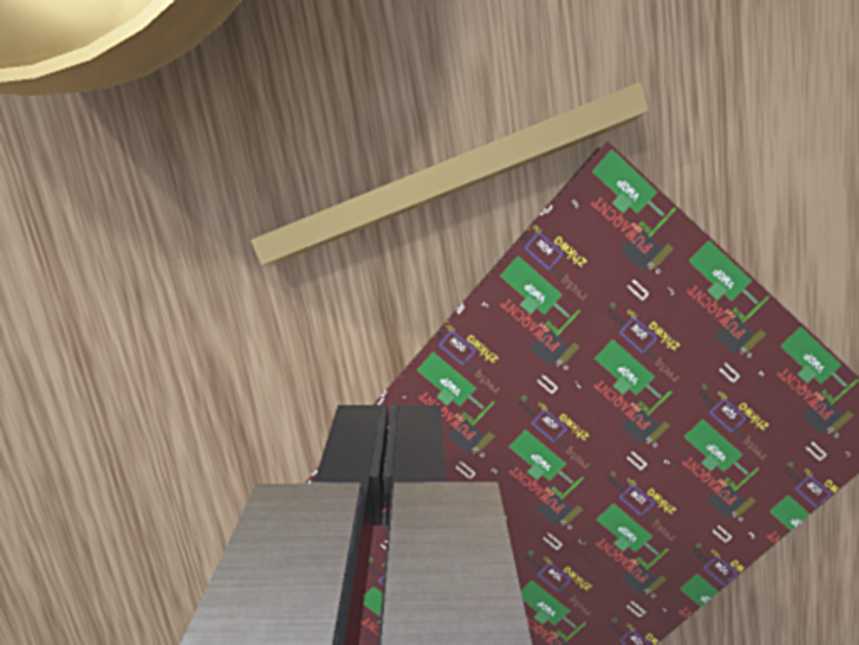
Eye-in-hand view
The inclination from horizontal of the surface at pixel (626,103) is 0 degrees.
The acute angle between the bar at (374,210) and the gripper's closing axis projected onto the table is 21 degrees.
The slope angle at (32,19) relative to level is 33 degrees.
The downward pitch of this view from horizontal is 80 degrees.
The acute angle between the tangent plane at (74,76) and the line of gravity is 7 degrees.
